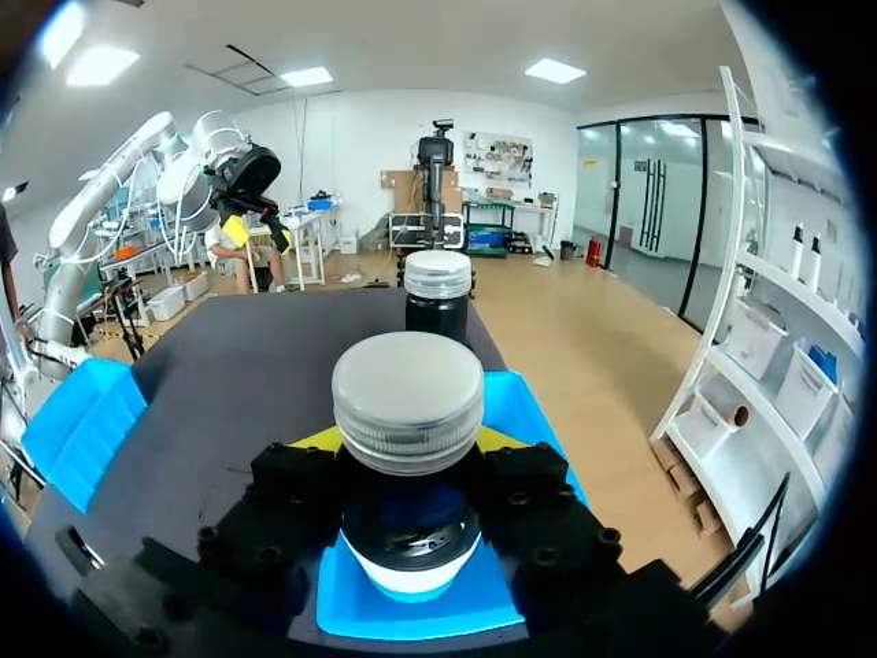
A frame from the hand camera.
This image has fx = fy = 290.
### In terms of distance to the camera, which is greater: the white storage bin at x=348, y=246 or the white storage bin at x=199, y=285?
The white storage bin at x=348, y=246

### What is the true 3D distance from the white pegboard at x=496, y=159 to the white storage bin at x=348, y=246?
About 260.4 centimetres

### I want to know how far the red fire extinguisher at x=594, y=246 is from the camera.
About 364.1 centimetres

